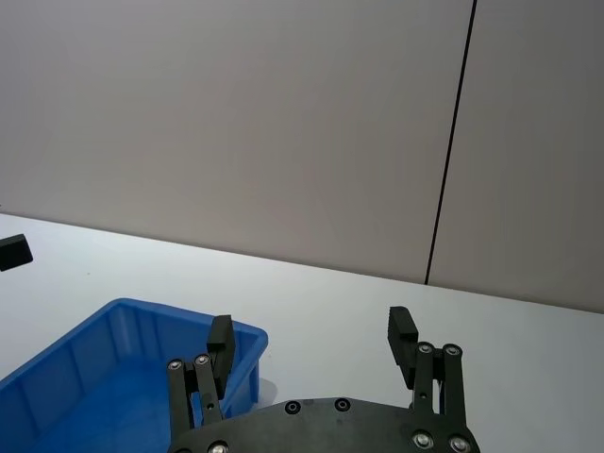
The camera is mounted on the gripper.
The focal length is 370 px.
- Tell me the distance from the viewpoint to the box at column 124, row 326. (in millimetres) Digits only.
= 395
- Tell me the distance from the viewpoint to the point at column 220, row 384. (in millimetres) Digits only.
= 137
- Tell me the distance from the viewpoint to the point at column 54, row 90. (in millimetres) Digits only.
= 623
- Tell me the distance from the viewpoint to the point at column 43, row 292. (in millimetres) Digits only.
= 528
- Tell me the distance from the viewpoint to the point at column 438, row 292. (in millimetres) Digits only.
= 543
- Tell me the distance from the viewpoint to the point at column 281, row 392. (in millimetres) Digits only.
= 377
